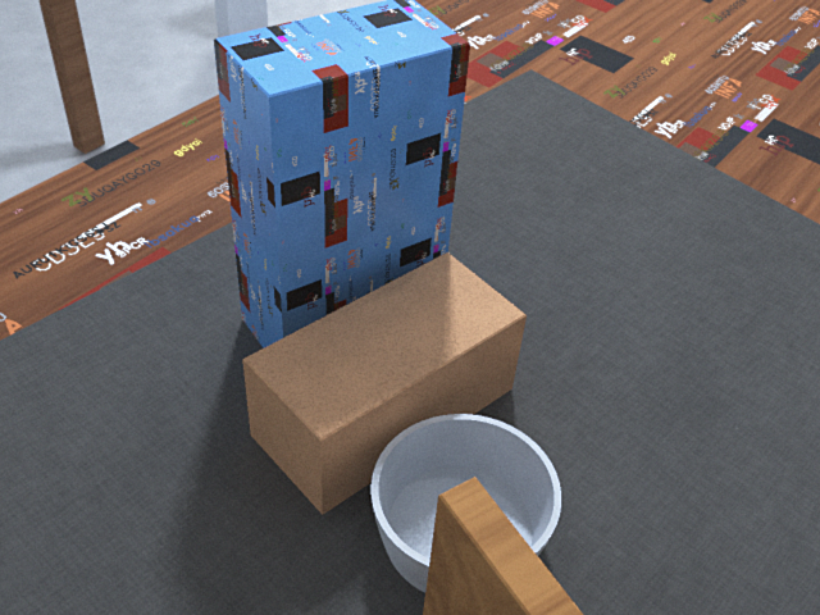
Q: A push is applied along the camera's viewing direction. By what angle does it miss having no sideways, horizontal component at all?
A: 46°
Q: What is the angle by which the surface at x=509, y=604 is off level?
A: 89°
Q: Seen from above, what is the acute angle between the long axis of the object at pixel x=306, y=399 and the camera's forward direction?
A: 47°
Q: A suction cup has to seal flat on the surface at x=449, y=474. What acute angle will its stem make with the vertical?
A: 1°
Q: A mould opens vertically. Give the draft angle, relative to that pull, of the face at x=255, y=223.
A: 0°
